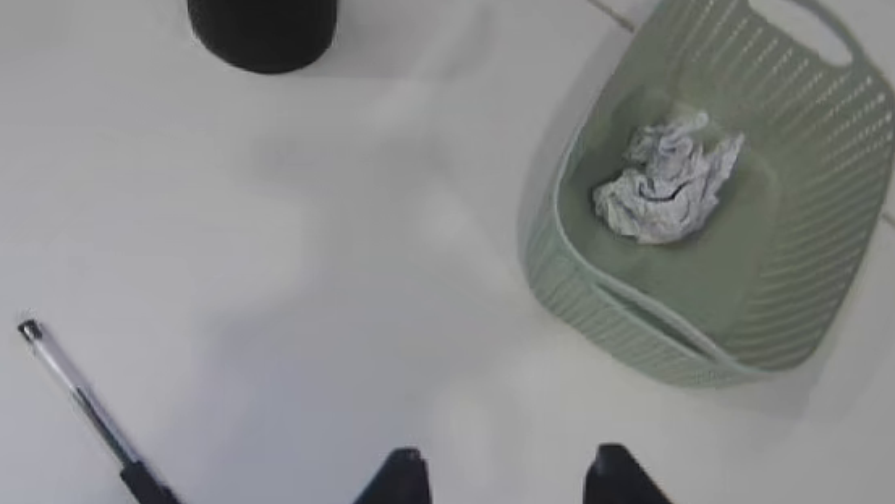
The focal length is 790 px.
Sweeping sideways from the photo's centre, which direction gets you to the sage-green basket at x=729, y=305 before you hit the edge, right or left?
Right.
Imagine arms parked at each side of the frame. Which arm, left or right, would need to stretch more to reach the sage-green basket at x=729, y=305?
Left.
